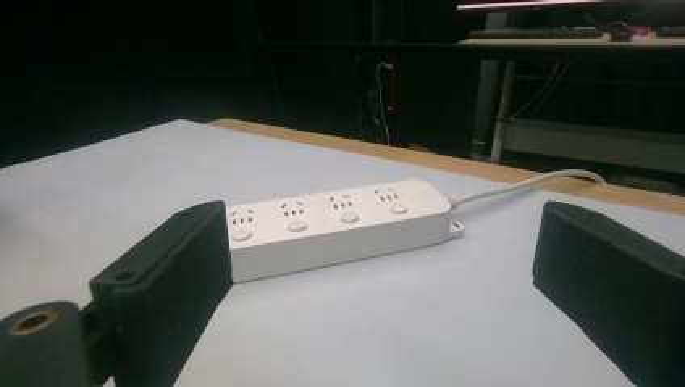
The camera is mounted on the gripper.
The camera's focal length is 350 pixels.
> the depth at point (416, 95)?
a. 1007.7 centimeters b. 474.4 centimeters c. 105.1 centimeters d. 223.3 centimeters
d
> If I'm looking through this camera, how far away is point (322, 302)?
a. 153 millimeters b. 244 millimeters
b
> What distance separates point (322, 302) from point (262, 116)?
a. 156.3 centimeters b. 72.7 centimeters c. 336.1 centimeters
a
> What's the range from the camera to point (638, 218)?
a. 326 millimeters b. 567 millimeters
a
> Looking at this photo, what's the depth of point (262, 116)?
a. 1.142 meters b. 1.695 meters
b
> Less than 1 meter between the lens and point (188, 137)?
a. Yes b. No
a
